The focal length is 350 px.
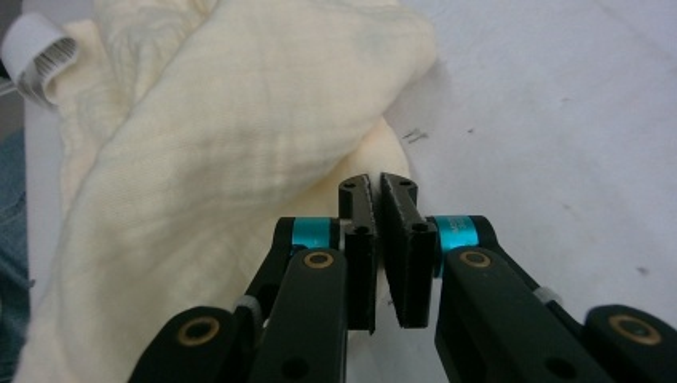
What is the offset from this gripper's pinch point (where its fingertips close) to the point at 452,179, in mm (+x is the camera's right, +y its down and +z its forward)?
(32, -11, 13)

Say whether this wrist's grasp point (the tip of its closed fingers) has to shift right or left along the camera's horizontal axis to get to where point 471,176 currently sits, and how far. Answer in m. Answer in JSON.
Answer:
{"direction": "right", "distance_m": 0.039}

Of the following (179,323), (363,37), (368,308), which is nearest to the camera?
(179,323)

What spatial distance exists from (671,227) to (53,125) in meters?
0.256

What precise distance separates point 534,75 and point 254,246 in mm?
125

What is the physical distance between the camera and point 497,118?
0.132m

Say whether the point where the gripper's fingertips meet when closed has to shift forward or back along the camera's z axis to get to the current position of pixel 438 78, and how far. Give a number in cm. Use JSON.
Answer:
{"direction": "forward", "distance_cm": 3.1}

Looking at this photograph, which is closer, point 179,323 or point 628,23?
point 179,323

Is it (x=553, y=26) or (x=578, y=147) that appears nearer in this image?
(x=578, y=147)

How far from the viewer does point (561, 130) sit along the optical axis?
0.415 feet

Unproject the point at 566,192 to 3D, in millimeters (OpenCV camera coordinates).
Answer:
(77, 0, 117)

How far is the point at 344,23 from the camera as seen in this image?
10.9 centimetres

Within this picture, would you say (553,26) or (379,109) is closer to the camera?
(379,109)

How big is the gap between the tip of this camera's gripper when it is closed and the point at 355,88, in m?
0.043

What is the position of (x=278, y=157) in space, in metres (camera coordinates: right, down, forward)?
(-0.017, -0.010, 0.102)

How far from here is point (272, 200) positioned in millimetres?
109

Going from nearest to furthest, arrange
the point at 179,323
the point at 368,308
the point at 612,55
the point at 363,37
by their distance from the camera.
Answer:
the point at 179,323 < the point at 368,308 < the point at 363,37 < the point at 612,55

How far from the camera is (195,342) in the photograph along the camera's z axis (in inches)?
2.06

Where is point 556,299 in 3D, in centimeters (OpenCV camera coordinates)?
(4.0, 2.0, 6.4)

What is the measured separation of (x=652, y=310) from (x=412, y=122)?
0.311 ft

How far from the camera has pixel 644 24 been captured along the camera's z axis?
13.9 cm

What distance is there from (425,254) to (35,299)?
5.71 inches

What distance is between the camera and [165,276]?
10.0cm

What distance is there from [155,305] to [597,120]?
160 millimetres

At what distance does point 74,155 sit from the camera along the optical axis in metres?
0.159

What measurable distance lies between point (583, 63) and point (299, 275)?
0.143m

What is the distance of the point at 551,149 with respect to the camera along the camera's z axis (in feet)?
0.407
